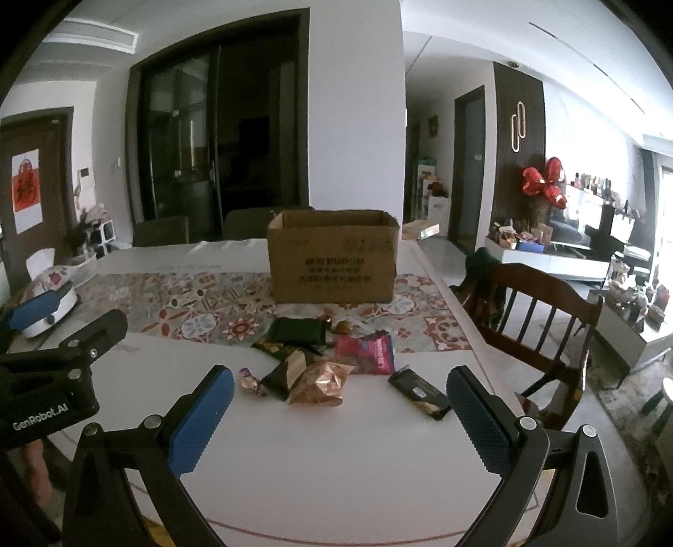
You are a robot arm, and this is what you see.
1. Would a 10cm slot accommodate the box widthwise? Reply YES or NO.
NO.
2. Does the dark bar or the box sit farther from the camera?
The box.
